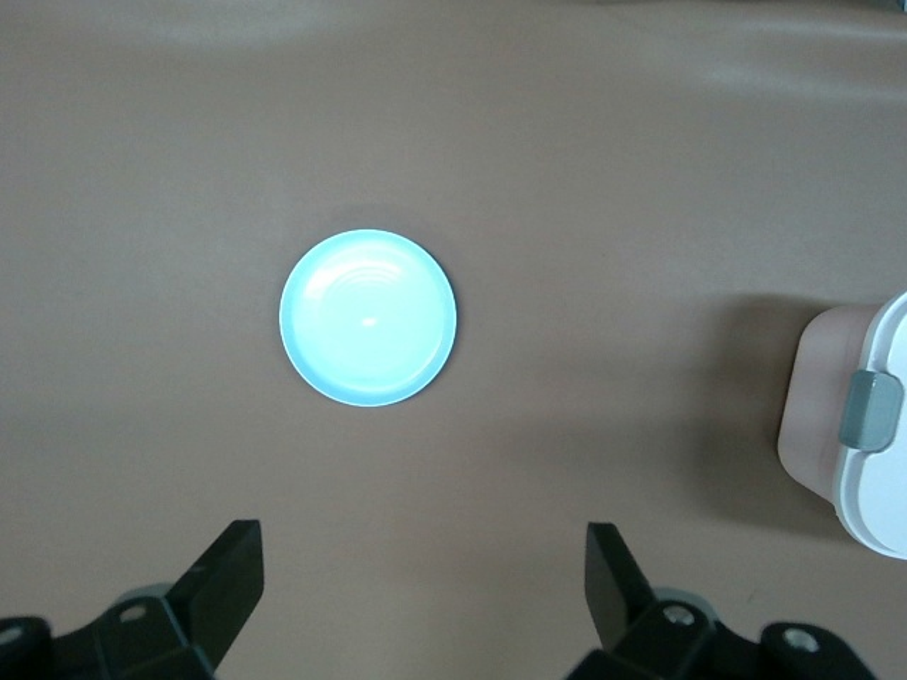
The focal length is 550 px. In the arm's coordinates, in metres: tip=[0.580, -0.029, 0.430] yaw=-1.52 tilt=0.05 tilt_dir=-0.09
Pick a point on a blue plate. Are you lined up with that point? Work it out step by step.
Blue plate: pixel (366, 303)
Where the gripper would land: (446, 388)
Offset right in the picture ≈ -0.083 m
Offset up in the picture ≈ 0.093 m
Picture right, in the arm's axes = (cos(yaw), sin(yaw)) = (cos(-1.52), sin(-1.52)) = (0.051, -0.999)
Picture up, in the arm's axes = (-sin(yaw), cos(yaw)) = (0.999, 0.051)
Move = offset right · picture right + offset up · picture up = -0.083 · (0.051, -0.999) + 0.093 · (0.999, 0.051) = (0.089, 0.088) m
Goal = tip + move = (0.580, -0.029) + (0.089, 0.088) = (0.669, 0.059) m
Length of the move = √(0.089² + 0.088²) = 0.125 m
Lined up (within 0.02 m)? 0.125 ≥ 0.02, so no
